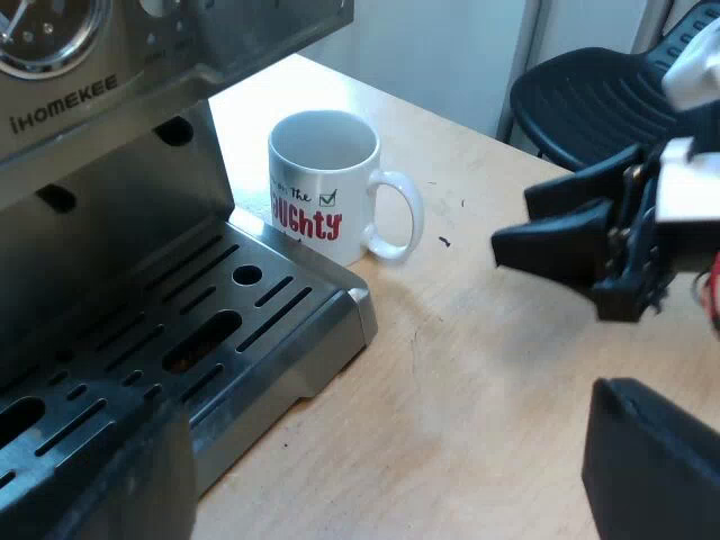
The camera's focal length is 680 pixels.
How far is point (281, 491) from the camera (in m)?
0.393
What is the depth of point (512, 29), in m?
1.278
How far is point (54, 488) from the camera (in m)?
0.086
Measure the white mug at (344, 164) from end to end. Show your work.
Real size ≈ 11.4 cm
Edge pixels: (342, 111), (350, 263)
Size in pixels = √((350 − 342)² + (263 − 111)²) = 152 px
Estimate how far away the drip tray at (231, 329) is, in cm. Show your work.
Real size ≈ 21.3 cm
Edge pixels: (34, 489), (308, 251)
Size in pixels = √((308 − 34)² + (489 − 251)²) = 363 px
Distance = focal length × real size / size in pixels = 680 × 21.3 / 363 = 39.9 cm
